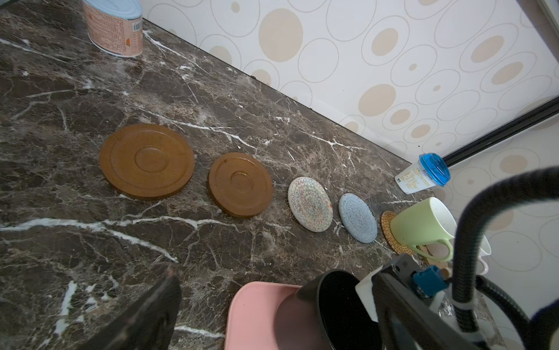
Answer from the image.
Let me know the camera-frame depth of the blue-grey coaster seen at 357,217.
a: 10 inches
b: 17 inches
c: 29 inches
b: 17 inches
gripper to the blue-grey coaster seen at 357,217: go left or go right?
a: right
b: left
a: right
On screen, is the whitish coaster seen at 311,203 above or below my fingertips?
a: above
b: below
a: above
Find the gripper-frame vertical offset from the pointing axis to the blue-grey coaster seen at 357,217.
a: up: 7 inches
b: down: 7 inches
b: down: 7 inches
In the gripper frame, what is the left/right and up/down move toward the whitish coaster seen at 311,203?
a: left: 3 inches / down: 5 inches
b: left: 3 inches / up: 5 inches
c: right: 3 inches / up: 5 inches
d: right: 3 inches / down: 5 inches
d: right: 3 inches / down: 5 inches
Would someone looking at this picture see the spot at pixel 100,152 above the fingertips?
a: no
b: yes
b: yes
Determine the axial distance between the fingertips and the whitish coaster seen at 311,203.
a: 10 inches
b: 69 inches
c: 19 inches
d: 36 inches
a: 10 inches
